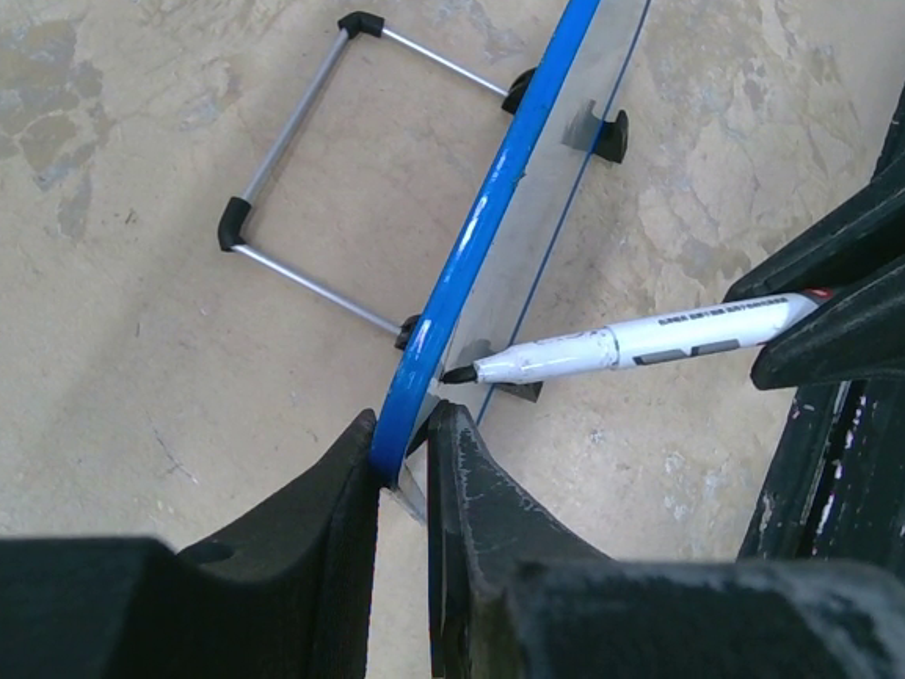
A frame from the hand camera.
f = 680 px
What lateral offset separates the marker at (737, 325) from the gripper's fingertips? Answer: right 6.7 centimetres
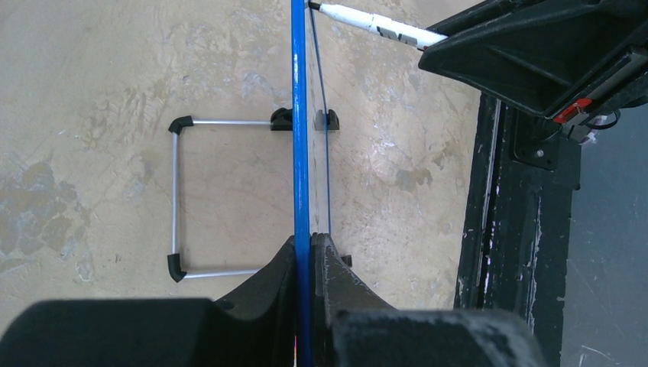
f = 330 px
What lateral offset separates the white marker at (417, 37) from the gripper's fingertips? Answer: right 5.7 centimetres
